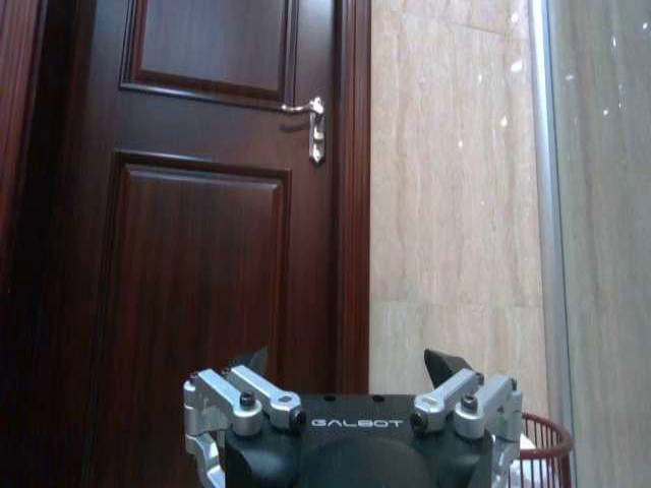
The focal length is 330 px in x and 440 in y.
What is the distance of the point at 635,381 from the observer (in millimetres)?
890

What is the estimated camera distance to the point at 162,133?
85.7 cm

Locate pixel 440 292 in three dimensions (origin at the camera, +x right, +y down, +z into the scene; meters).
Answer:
(0.275, 0.083, 0.836)

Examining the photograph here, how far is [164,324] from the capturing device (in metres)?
0.809

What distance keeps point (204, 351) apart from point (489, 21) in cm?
105.0

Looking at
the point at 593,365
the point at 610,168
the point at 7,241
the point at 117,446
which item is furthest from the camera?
the point at 610,168

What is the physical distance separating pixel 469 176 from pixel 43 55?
104.5 cm

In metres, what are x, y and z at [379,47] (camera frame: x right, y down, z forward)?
(0.131, -0.406, 0.896)

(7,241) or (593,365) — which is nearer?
(7,241)

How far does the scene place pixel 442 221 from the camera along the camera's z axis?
864 mm

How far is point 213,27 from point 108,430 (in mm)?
812

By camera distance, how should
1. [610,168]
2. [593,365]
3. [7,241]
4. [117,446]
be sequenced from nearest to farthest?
[7,241], [117,446], [593,365], [610,168]

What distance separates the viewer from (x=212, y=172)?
87.1cm

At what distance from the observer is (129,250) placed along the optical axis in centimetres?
81.2

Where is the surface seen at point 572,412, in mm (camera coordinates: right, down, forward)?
(592, 303, 816)

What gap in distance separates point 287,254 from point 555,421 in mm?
741

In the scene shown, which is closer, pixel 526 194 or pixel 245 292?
pixel 245 292

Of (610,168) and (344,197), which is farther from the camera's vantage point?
(610,168)

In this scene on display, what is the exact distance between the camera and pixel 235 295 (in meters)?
0.847

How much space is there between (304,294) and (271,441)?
753mm

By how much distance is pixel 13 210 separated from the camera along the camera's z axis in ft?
2.253

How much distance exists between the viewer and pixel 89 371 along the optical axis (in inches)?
30.18

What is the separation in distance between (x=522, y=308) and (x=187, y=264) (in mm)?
866
